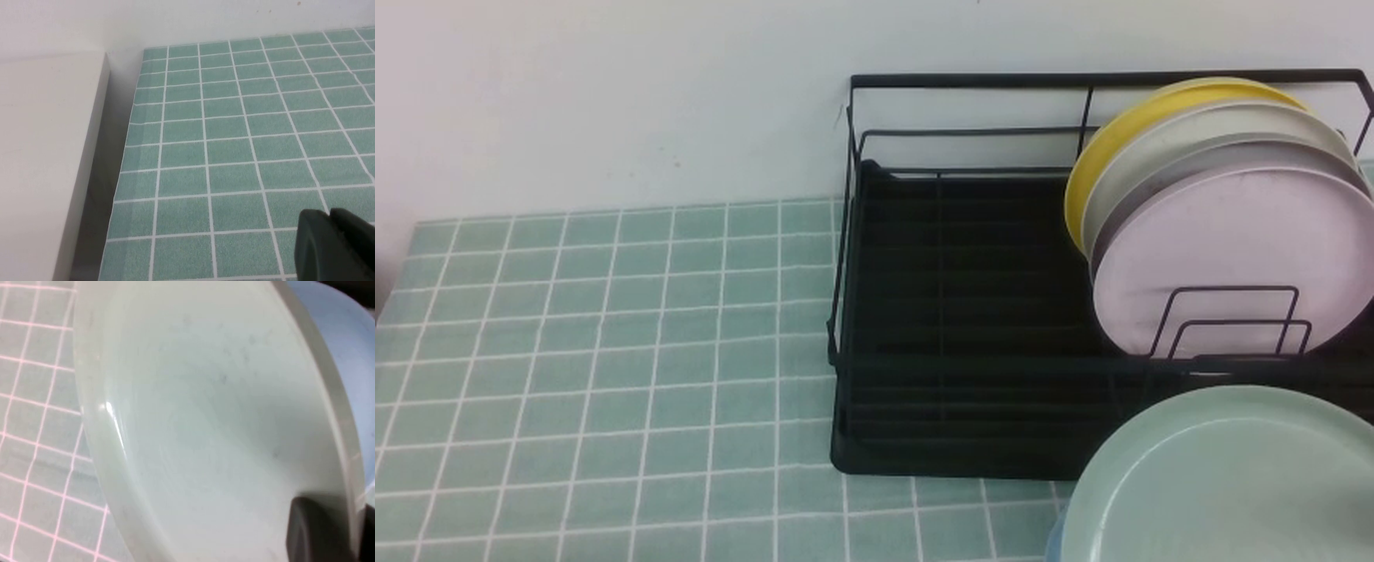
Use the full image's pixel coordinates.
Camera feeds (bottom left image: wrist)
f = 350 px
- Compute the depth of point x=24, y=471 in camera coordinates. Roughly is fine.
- It's roughly 38 centimeters from the lens.
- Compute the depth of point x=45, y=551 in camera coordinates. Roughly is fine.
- It's roughly 36 centimeters from the lens.
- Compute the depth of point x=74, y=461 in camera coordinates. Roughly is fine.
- It's roughly 36 centimeters from the lens.
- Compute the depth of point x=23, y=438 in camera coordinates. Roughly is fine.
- It's roughly 38 centimeters from the lens.
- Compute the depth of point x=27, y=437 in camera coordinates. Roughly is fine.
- It's roughly 38 centimeters from the lens.
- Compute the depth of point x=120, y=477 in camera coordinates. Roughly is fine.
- It's roughly 25 centimeters from the lens.
